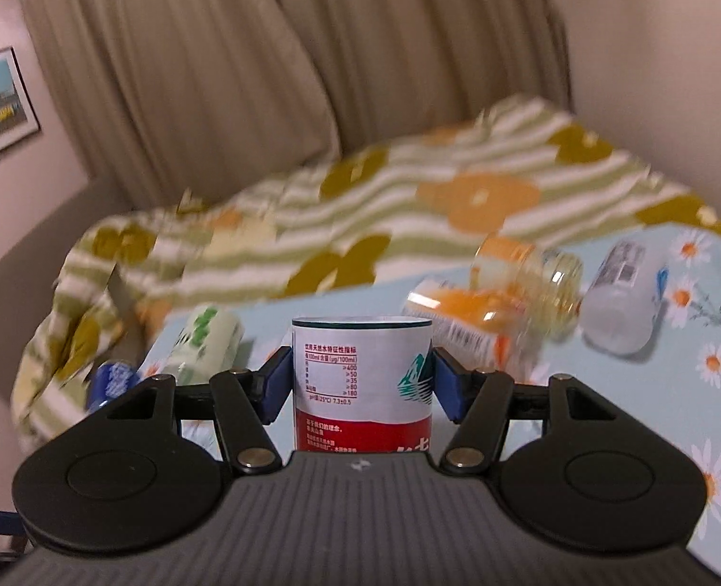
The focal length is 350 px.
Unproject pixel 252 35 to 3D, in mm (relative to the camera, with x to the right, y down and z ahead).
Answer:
(-397, -933, 1004)

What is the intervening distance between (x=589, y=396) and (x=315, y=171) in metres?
1.297

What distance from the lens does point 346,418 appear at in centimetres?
11.3

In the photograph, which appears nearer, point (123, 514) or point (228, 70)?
point (123, 514)

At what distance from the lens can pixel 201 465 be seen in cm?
5.3

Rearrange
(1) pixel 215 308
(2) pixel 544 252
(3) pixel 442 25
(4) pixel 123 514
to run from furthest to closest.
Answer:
(3) pixel 442 25 > (1) pixel 215 308 > (2) pixel 544 252 > (4) pixel 123 514

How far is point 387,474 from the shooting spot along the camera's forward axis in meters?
0.055

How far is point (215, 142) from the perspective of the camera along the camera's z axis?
1336 millimetres

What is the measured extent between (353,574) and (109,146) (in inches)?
73.87

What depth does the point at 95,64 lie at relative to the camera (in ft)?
3.282

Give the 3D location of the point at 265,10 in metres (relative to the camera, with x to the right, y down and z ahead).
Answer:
(-0.333, -0.972, 0.906)

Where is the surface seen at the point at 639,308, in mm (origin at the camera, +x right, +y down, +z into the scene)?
(182, 13, 179)

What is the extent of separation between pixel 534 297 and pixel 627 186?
565mm

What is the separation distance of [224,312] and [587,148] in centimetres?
92.3

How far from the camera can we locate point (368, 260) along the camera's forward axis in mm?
691

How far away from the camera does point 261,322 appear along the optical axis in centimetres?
38.5

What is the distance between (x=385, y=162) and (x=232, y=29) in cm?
80.4

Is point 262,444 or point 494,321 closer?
point 262,444

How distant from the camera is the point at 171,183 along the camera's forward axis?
4.898 ft

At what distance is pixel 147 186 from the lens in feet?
4.660

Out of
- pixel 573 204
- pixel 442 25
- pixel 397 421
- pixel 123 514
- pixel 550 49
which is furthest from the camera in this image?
pixel 442 25

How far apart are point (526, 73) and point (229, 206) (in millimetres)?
1265
